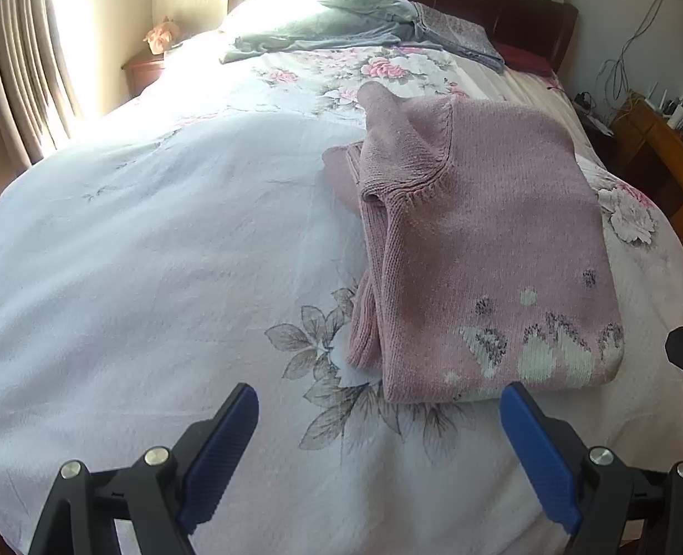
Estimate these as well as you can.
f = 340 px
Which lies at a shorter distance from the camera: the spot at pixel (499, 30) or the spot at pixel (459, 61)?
the spot at pixel (459, 61)
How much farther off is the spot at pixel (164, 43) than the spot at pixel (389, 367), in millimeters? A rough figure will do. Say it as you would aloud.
one thousand seventeen millimetres
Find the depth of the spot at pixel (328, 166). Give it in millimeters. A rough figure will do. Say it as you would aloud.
three hundred eighty-seven millimetres
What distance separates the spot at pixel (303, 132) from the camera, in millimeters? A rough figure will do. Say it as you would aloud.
four hundred forty-one millimetres
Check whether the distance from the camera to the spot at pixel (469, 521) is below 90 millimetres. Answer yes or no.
no
